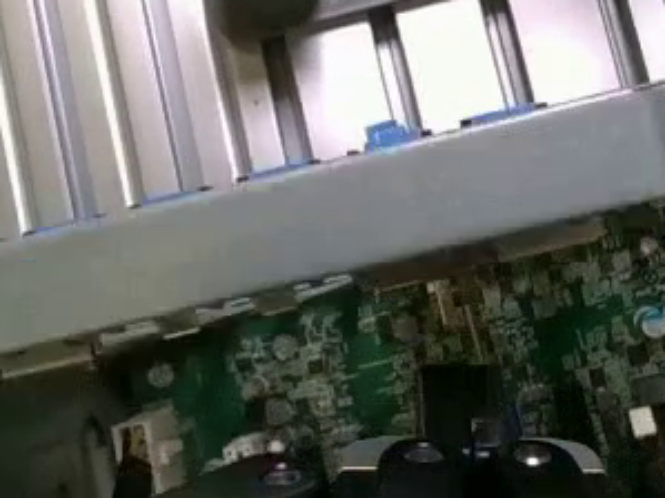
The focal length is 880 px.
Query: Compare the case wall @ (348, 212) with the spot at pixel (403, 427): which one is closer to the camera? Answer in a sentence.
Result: Looking at the case wall @ (348, 212) and the spot at pixel (403, 427), what sits nearer the lens is the case wall @ (348, 212).
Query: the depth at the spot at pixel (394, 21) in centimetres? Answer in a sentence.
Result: The camera is separated from the spot at pixel (394, 21) by 30.2 cm.
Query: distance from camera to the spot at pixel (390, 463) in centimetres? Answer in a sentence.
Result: The estimated depth of the spot at pixel (390, 463) from the camera is 11.8 cm.
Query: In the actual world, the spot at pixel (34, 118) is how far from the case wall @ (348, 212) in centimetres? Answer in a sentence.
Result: The straight-line distance between the spot at pixel (34, 118) and the case wall @ (348, 212) is 22.2 cm.
